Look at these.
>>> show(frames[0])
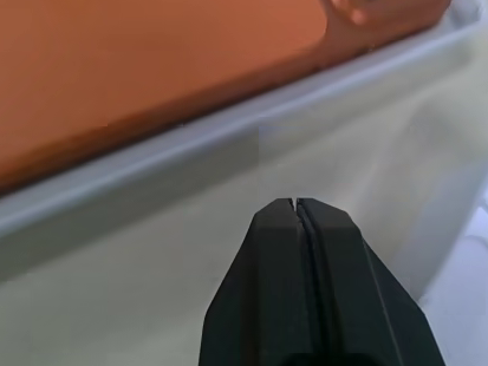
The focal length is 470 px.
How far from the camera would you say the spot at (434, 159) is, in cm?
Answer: 16.5 centimetres
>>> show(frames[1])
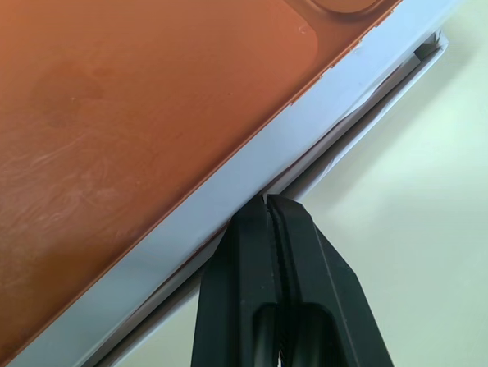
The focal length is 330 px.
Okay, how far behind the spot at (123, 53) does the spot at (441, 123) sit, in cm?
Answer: 5.0 centimetres
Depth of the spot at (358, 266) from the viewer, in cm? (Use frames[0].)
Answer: 6.8 centimetres
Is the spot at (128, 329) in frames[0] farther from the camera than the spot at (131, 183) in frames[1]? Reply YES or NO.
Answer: YES
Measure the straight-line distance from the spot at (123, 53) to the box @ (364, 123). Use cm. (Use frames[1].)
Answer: 8.2 centimetres
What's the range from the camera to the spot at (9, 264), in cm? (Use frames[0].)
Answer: 11.0 centimetres
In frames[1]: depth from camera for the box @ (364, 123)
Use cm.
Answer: 11.3 centimetres
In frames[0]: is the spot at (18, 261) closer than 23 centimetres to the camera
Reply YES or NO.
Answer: YES
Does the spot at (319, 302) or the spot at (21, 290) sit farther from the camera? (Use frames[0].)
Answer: the spot at (21, 290)
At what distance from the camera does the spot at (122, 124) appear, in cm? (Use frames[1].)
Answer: 8.9 centimetres
